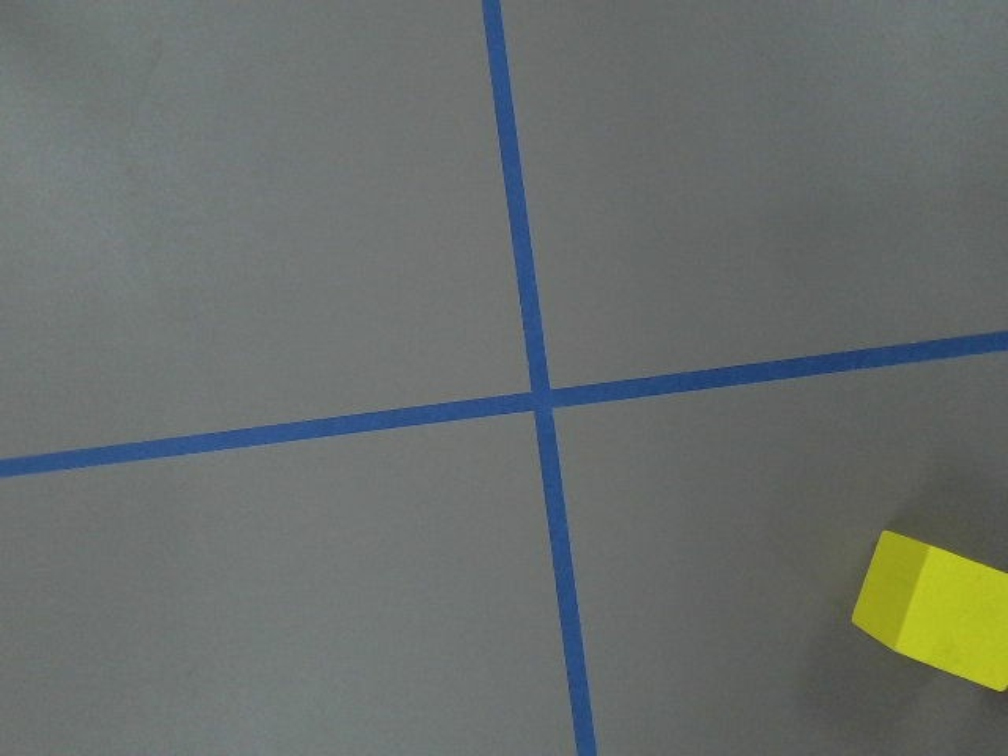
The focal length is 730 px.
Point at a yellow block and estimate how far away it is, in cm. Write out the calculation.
Position in the image: (933, 602)
Edges: (925, 661), (964, 558)
Size in pixels = √((964 − 925)² + (661 − 558)²) = 110 px
Actual size ≈ 4.8 cm
Distance = focal length × actual size / size in pixels = 730 × 4.8 / 110 = 31.9 cm
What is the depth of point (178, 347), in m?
0.41
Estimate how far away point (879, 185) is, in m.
0.38
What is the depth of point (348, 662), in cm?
38.9
